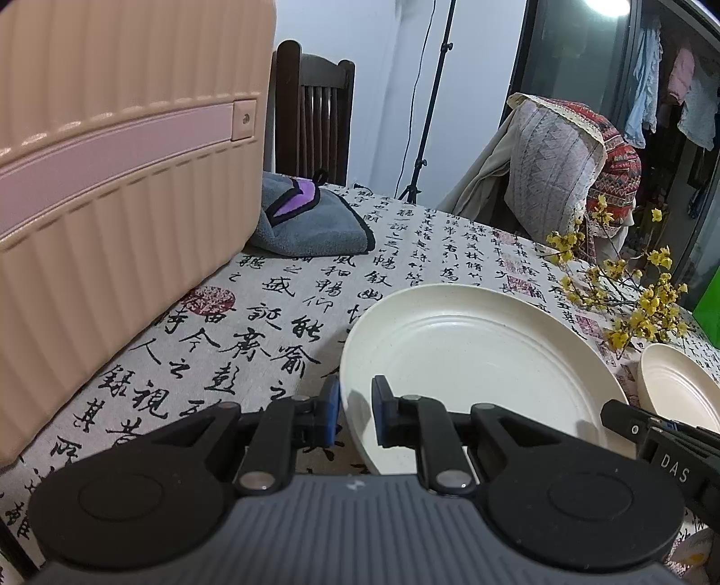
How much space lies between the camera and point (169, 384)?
17.7cm

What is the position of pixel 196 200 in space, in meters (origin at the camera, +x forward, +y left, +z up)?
(0.200, 0.107, 0.066)

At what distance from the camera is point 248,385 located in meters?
0.189

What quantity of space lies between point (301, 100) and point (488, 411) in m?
0.716

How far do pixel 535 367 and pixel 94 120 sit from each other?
31.3cm

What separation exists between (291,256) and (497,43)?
172.8 centimetres

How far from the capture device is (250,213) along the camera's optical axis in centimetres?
27.0

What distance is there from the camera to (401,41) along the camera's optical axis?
129.5 cm

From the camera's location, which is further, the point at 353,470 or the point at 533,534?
the point at 353,470

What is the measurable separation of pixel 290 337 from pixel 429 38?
166.6cm

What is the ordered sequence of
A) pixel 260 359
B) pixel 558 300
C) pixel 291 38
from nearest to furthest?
1. pixel 260 359
2. pixel 558 300
3. pixel 291 38

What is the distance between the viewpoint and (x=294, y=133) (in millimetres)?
594

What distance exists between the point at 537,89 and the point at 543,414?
193.4cm

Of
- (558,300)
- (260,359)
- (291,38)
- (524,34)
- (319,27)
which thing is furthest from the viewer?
(524,34)

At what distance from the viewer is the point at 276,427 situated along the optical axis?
0.080m

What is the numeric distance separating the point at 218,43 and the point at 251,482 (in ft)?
0.738

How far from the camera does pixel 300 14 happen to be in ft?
1.642

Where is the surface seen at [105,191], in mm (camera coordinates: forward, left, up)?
(125, 124, 54)

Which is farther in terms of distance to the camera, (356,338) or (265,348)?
(265,348)

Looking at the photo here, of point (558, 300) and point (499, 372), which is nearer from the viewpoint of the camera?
point (499, 372)

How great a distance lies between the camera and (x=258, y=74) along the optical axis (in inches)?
7.93

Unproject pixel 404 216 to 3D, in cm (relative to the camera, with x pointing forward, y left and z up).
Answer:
(45.1, -6.4, 11.5)

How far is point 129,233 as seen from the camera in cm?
15.1
